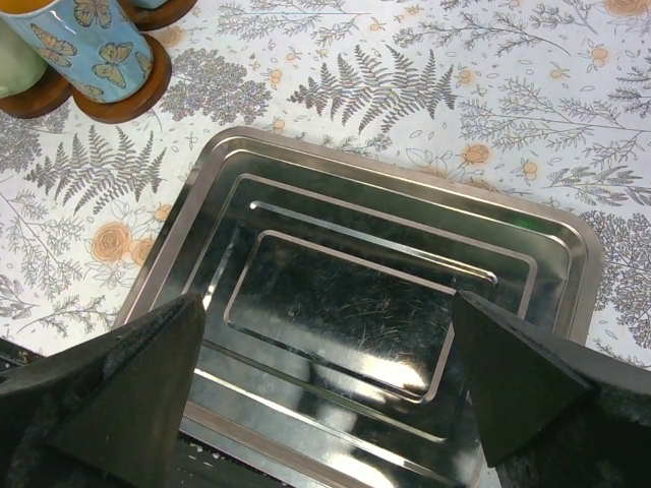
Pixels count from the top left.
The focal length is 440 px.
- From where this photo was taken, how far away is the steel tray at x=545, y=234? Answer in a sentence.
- From the viewpoint of this photo, the steel tray at x=545, y=234 is 34.1 cm away.
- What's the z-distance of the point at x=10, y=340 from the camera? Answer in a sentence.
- The point at x=10, y=340 appears at a camera distance of 39.6 cm.
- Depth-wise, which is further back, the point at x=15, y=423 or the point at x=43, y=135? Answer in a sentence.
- Of the point at x=15, y=423 and the point at x=43, y=135, the one farther from the camera is the point at x=43, y=135.
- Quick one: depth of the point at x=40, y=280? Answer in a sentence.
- Measured from the camera, the point at x=40, y=280 is 41.2 cm away.
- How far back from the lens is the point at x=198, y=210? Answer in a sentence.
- The distance from the camera to the point at x=198, y=210 comes out to 40.4 cm.
